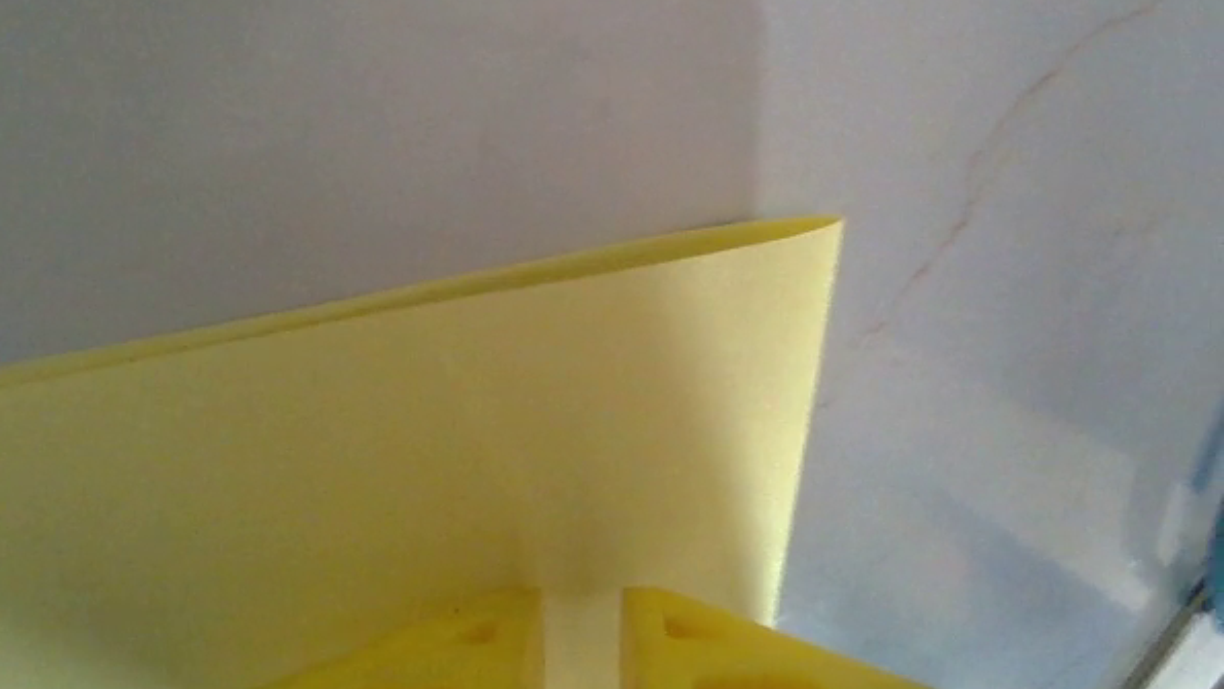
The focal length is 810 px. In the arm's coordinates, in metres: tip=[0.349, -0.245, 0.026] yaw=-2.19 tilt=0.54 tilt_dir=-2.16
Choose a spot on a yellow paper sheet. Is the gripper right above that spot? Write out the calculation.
Yellow paper sheet: pixel (210, 509)
Going straight down, the gripper lands at: (558, 602)
Offset right in the image ≈ -0.034 m
Offset up in the image ≈ 0.027 m
Image right, in the arm's axes = (cos(yaw), sin(yaw)) = (cos(-2.19), sin(-2.19)) = (-0.580, -0.814)
Image up, in the arm's axes = (-sin(yaw), cos(yaw)) = (0.814, -0.580)
Move = offset right * image right + offset up * image up = -0.034 * (-0.580, -0.814) + 0.027 * (0.814, -0.580) = (0.042, 0.012) m
Target = tip + move = (0.349, -0.245) + (0.042, 0.012) = (0.391, -0.233) m
Length of the move = sqrt(0.042^2 + 0.012^2) = 0.044 m
Lined up (within 0.02 m)? 0.044 >= 0.02, so no
